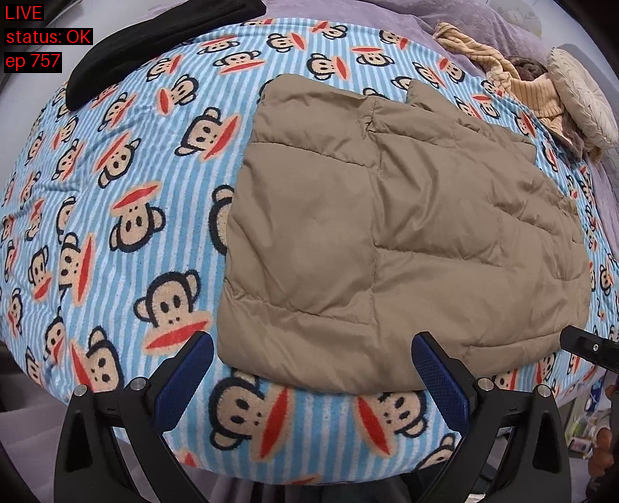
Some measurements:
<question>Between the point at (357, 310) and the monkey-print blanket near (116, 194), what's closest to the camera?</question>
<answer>It's the point at (357, 310).</answer>
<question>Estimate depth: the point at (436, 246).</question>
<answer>It's 6.9 in away.</answer>
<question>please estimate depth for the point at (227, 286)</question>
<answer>That's 6.3 in.</answer>
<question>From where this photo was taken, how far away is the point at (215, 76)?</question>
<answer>The depth is 9.5 in.</answer>
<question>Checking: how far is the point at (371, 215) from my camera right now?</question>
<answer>That's 6.7 in.</answer>
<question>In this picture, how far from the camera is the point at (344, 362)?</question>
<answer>Somewhere near 6.4 in.</answer>
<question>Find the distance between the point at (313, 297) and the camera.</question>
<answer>I'd say 6.4 in.</answer>
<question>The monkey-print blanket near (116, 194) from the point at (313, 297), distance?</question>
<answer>Roughly 9.9 in.</answer>
